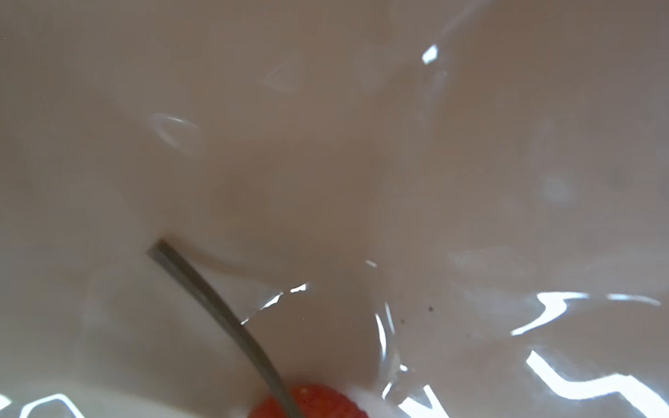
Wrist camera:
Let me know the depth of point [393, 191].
7.7 cm
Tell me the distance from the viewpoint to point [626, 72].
7.5 cm
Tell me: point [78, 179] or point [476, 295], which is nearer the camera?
point [78, 179]
